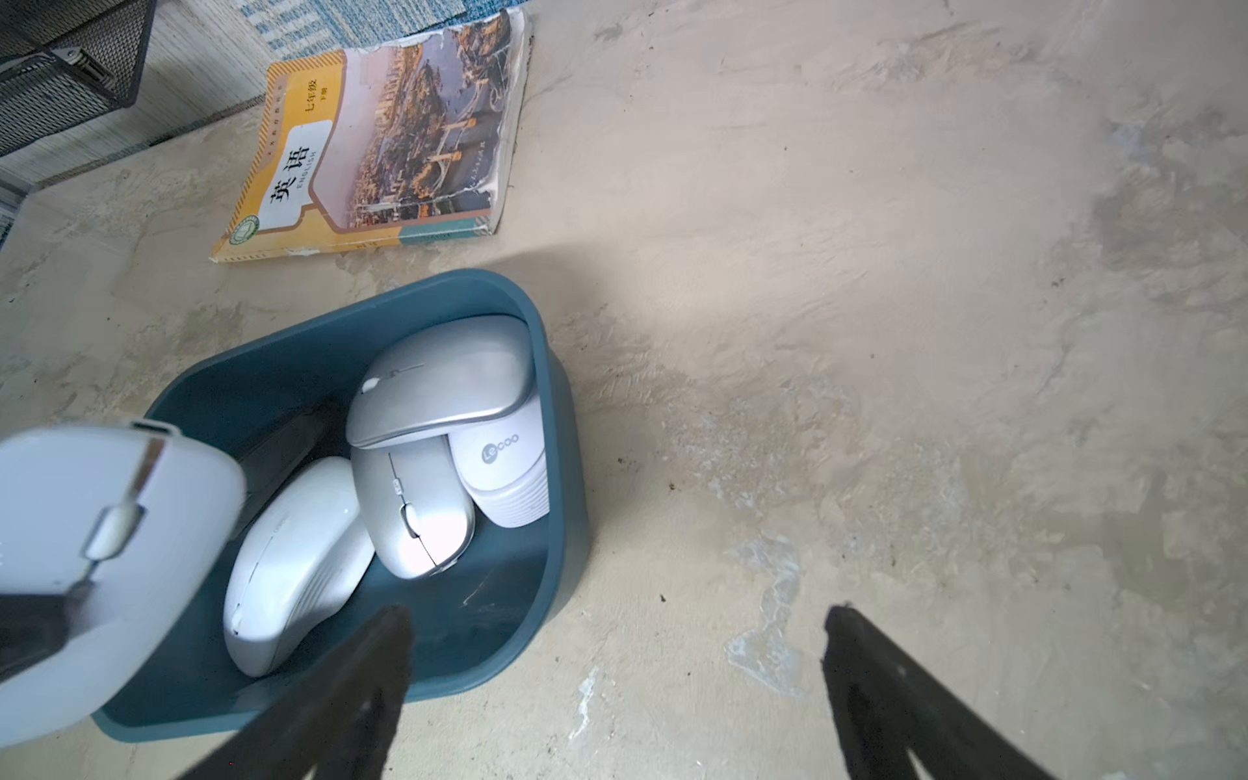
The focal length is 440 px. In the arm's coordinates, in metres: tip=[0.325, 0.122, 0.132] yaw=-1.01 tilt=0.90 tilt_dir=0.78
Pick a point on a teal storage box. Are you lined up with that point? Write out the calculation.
Teal storage box: pixel (478, 608)
Where the gripper would land if lowered straight down: (688, 611)
Gap right in the picture ≈ -0.107 m
Gap up in the picture ≈ 0.000 m
Picture right, in the arm's axes = (cos(yaw), sin(yaw)) = (cos(-1.01), sin(-1.01)) = (0.532, -0.847)
Picture up, in the arm's axes = (-sin(yaw), cos(yaw)) = (0.847, 0.532)
Move = gap right * picture right + gap up * picture up = -0.107 * (0.532, -0.847) + 0.000 * (0.847, 0.532) = (-0.057, 0.091) m
New position = tip + move = (0.325, 0.122) + (-0.057, 0.091) = (0.268, 0.213) m
Length of the move = sqrt((-0.057)^2 + 0.091^2) = 0.107 m
Lined up (within 0.02 m)? 0.107 >= 0.02, so no
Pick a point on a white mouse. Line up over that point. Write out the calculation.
White mouse: pixel (305, 554)
Where the gripper would land if lowered straight down: (688, 611)
Gap right in the picture ≈ -0.197 m
Gap up in the picture ≈ 0.023 m
Picture right, in the arm's axes = (cos(yaw), sin(yaw)) = (cos(-1.01), sin(-1.01)) = (0.532, -0.847)
Picture up, in the arm's axes = (-sin(yaw), cos(yaw)) = (0.847, 0.532)
Move = gap right * picture right + gap up * picture up = -0.197 * (0.532, -0.847) + 0.023 * (0.847, 0.532) = (-0.085, 0.179) m
New position = tip + move = (0.325, 0.122) + (-0.085, 0.179) = (0.240, 0.301) m
Length of the move = sqrt((-0.085)^2 + 0.179^2) = 0.198 m
Lined up before moving (within 0.02 m)? 0.198 >= 0.02, so no
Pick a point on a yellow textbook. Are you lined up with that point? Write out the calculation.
Yellow textbook: pixel (387, 128)
Where the gripper would land if lowered straight down: (688, 611)
Gap right in the picture ≈ -0.217 m
Gap up in the picture ≈ 0.323 m
Picture right, in the arm's axes = (cos(yaw), sin(yaw)) = (cos(-1.01), sin(-1.01)) = (0.532, -0.847)
Picture up, in the arm's axes = (-sin(yaw), cos(yaw)) = (0.847, 0.532)
Move = gap right * picture right + gap up * picture up = -0.217 * (0.532, -0.847) + 0.323 * (0.847, 0.532) = (0.158, 0.356) m
New position = tip + move = (0.325, 0.122) + (0.158, 0.356) = (0.483, 0.478) m
Length of the move = sqrt(0.158^2 + 0.356^2) = 0.389 m
Lined up (within 0.02 m)? 0.389 >= 0.02, so no
